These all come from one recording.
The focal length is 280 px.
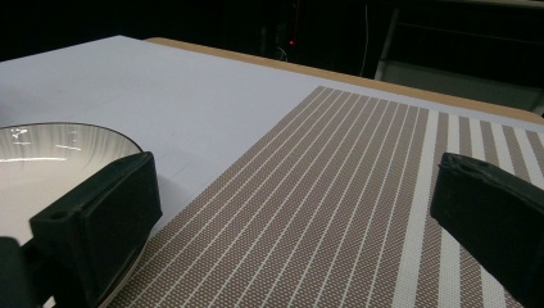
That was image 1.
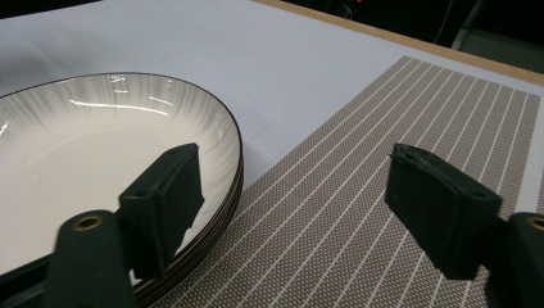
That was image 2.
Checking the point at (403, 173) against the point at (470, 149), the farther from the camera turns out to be the point at (470, 149).
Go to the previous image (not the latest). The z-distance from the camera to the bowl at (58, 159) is 0.218 meters.
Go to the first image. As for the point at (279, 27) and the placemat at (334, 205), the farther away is the point at (279, 27).
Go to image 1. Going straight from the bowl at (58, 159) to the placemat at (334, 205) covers 0.219 meters.
